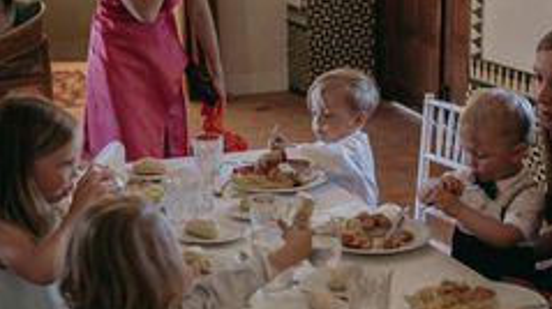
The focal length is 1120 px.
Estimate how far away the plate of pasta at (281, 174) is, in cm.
302.0
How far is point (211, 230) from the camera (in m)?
2.60
